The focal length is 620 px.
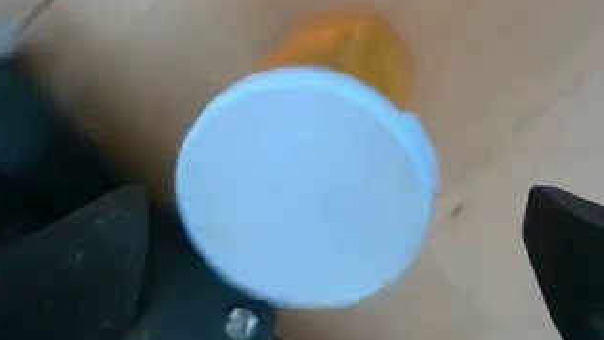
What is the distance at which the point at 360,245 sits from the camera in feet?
0.365

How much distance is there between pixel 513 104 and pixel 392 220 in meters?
0.074

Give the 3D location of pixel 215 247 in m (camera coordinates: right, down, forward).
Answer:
(-0.016, 0.014, 0.118)

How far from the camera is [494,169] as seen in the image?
17.4cm

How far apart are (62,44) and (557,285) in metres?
0.146

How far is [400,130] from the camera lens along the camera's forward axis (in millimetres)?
103

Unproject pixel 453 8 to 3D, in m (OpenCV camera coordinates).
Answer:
(0.038, -0.041, 0.155)

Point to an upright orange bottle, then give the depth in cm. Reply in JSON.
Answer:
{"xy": [316, 157], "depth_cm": 10.8}

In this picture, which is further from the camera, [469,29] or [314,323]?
[314,323]

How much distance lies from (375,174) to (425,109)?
68 mm

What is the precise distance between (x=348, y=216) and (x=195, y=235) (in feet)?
0.096

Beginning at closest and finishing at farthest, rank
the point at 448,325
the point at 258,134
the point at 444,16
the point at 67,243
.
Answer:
the point at 67,243
the point at 258,134
the point at 444,16
the point at 448,325

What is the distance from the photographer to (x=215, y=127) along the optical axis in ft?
0.356

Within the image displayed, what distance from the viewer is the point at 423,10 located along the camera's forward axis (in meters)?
0.157

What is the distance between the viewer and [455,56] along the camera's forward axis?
161mm

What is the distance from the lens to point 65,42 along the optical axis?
0.177m

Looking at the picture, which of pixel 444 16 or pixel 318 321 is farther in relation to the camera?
pixel 318 321

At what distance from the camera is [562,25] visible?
0.502 ft
